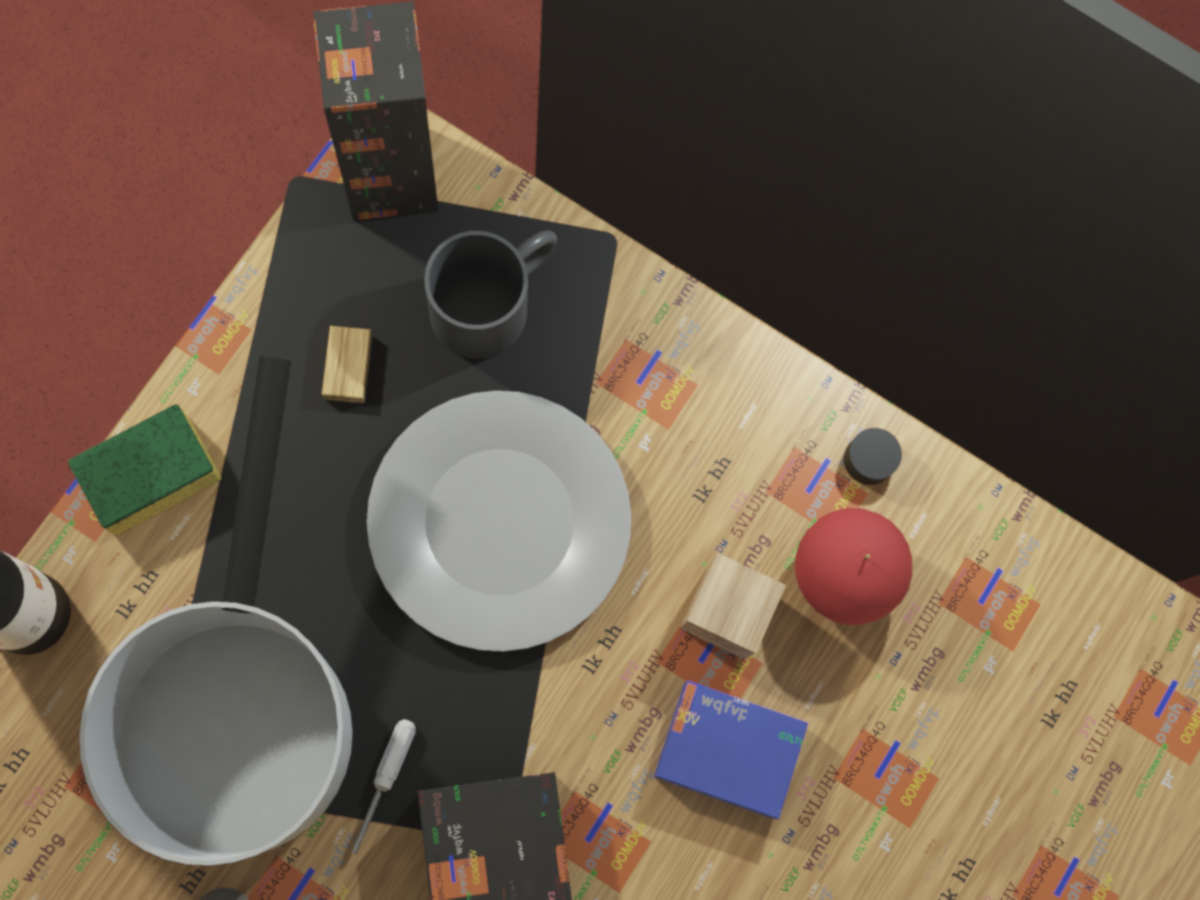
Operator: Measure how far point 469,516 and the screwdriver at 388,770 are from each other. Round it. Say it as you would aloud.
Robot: Eight inches
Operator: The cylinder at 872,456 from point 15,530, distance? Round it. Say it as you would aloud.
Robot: Fifty-one inches
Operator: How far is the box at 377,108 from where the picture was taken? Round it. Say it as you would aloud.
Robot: Forty-two inches
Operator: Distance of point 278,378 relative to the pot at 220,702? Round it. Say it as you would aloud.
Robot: Ten inches
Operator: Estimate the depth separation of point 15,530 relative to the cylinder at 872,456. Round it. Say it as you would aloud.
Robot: Thirty-five inches
